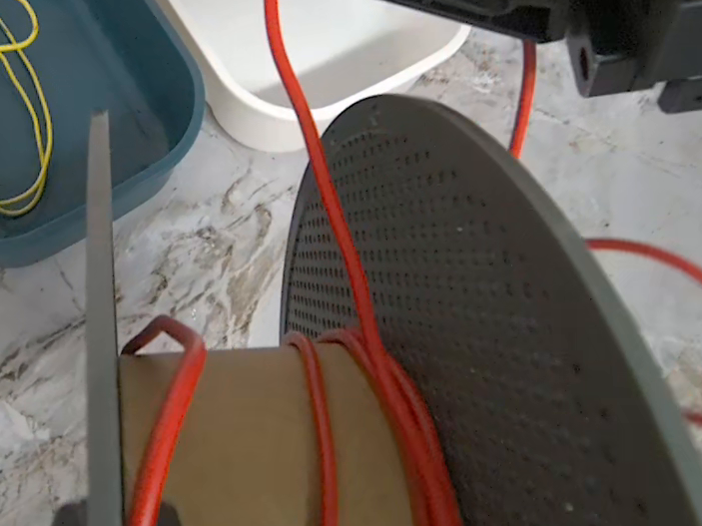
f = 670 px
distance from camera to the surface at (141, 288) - 36.5 centimetres
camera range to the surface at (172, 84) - 36.5 centimetres
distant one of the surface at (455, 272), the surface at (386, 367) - the surface at (386, 367)
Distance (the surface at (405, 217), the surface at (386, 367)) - 3.0 centimetres
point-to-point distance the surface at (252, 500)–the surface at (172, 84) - 28.2 centimetres
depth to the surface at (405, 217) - 14.8 centimetres
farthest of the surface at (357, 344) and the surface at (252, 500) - the surface at (357, 344)
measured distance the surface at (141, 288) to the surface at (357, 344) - 23.4 centimetres
